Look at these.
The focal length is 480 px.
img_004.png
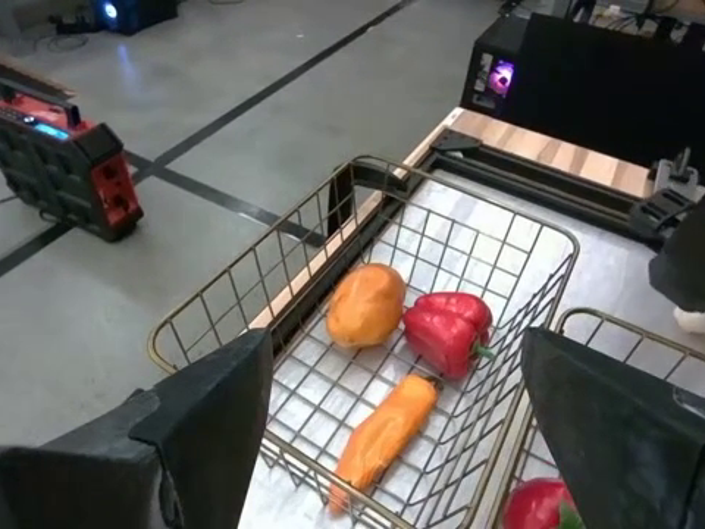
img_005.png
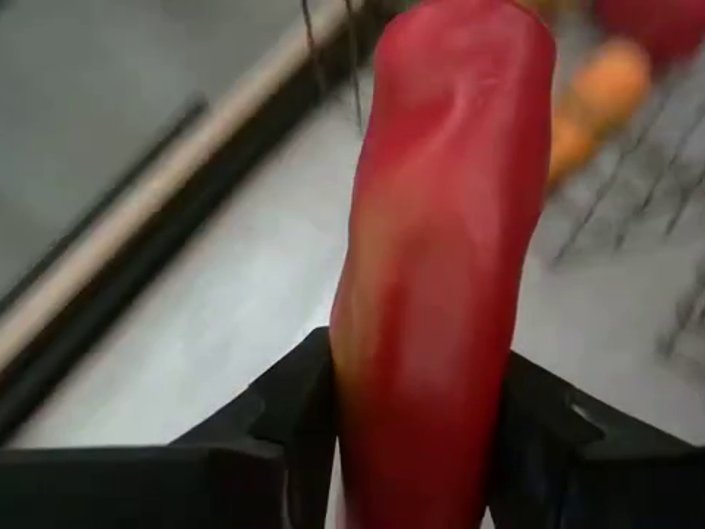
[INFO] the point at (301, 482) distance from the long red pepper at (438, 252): 4 centimeters
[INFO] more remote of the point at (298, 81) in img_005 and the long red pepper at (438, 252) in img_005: the point at (298, 81) in img_005
